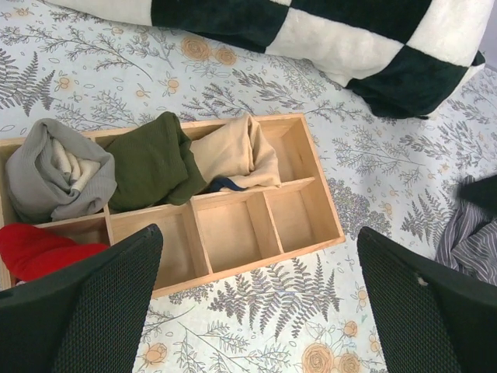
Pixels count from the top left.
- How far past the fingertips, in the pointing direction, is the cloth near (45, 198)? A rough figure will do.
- 7cm
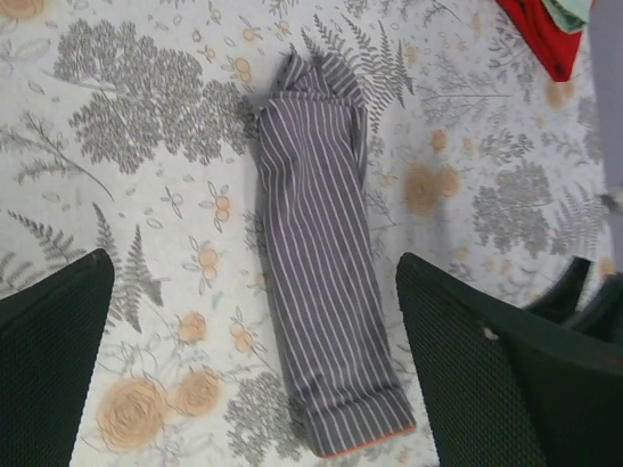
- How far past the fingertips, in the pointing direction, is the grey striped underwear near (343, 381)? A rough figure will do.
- 4cm
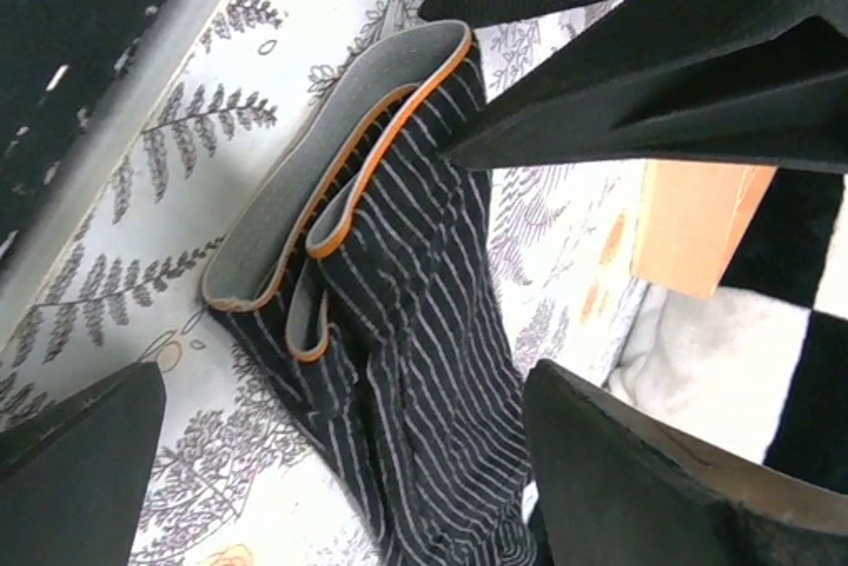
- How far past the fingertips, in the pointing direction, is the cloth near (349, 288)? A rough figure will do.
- 2cm
